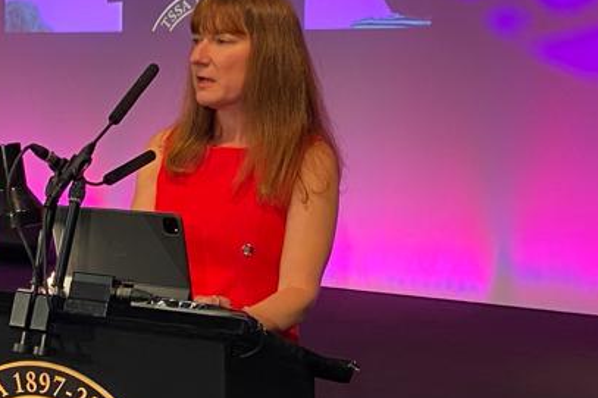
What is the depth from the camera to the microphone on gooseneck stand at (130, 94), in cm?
191.5
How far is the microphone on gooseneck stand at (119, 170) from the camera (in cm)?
188.6
